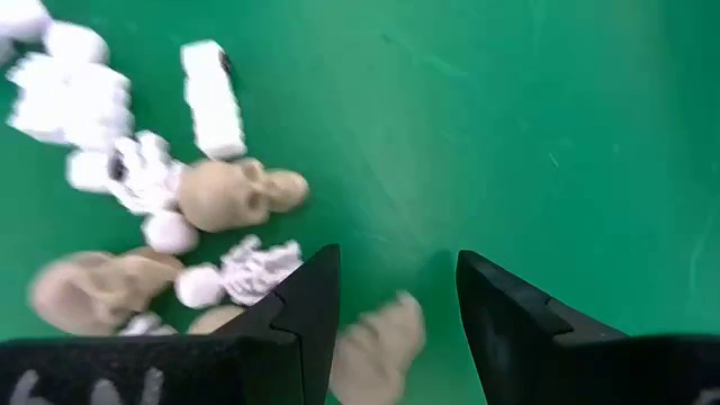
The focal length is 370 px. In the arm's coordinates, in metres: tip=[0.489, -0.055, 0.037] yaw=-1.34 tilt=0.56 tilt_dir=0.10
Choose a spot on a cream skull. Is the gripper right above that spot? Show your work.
Cream skull: pixel (240, 194)
Going straight down, the gripper lands at: (399, 265)
Offset right in the picture ≈ -0.045 m
Offset up in the picture ≈ 0.018 m
Picture right, in the arm's axes = (cos(yaw), sin(yaw)) = (cos(-1.34), sin(-1.34)) = (0.229, -0.973)
Picture up, in the arm's axes = (-sin(yaw), cos(yaw)) = (0.973, 0.229)
Move = offset right · picture right + offset up · picture up = -0.045 · (0.229, -0.973) + 0.018 · (0.973, 0.229) = (0.007, 0.048) m
Target = tip + move = (0.489, -0.055) + (0.007, 0.048) = (0.496, -0.007) m
Length of the move = √(0.007² + 0.048²) = 0.049 m
Lined up (within 0.02 m)? 0.049 ≥ 0.02, so no
